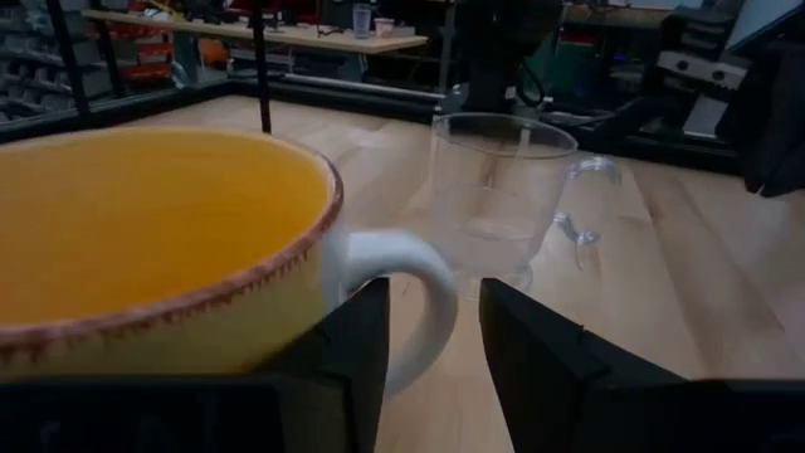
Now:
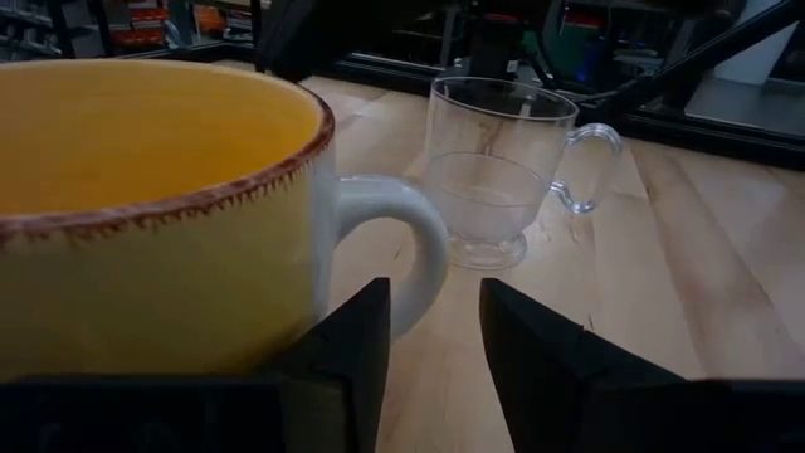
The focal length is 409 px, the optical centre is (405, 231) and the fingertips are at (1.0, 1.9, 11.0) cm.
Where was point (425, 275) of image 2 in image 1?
[435, 327]
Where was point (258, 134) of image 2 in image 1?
[270, 190]
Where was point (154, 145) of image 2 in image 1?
[168, 202]
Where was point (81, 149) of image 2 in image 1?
[99, 209]
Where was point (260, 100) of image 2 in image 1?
[273, 161]
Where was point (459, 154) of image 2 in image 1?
[462, 188]
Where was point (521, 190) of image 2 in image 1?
[525, 223]
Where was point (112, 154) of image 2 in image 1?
[129, 212]
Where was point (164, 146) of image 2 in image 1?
[178, 202]
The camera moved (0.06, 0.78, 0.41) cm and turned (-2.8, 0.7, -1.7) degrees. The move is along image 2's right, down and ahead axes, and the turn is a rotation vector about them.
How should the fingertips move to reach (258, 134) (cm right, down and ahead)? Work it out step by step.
Match in image 1: (270, 190)
Lens distortion: small
With the camera's turn undone = (270, 190) rotated by (2.8, -0.7, 1.7) degrees = (265, 165)
Parallax in y = 165 - 134 = 31 px
Pixels from centre = 165 - 231 = -66 px
Depth = (focal length * move down - pixels from centre * move ahead) / parallax = (409 * 0.78 - (-66) * 0.41) / 31 = (319.02 - (-27.06)) / 31 = 346.08 / 31 = 11.2 cm
Right of the camera = (x - centre x) * depth / focal length = (258 - 405) * 11.2 / 409 = -4.0 cm
Down from the camera = (y - centre y) * depth / focal length = (134 - 231) * 11.2 / 409 = -2.7 cm
Offset = (right, down, depth) - fingertips = (-4.0, -2.7, 11.2) - (1.0, 1.9, 11.0) = (-5.0, -4.6, 0.2) cm
Between the fingers? no
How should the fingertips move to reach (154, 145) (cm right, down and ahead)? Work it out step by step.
Match in image 1: (168, 202)
Lens distortion: small
With the camera's turn undone = (168, 202) rotated by (2.8, -0.7, 1.7) degrees = (161, 174)
Parallax in y = 174 - 145 = 29 px
Pixels from centre = 174 - 231 = -57 px
Depth = (focal length * move down - pixels from centre * move ahead) / parallax = (409 * 0.78 - (-57) * 0.41) / 29 = (319.02 - (-23.37)) / 29 = 342.39 / 29 = 11.8 cm
Right of the camera = (x - centre x) * depth / focal length = (154 - 405) * 11.8 / 409 = -7.2 cm
Down from the camera = (y - centre y) * depth / focal length = (145 - 231) * 11.8 / 409 = -2.5 cm
Offset = (right, down, depth) - fingertips = (-7.2, -2.5, 11.8) - (1.0, 1.9, 11.0) = (-8.2, -4.4, 0.8) cm
Between the fingers? no
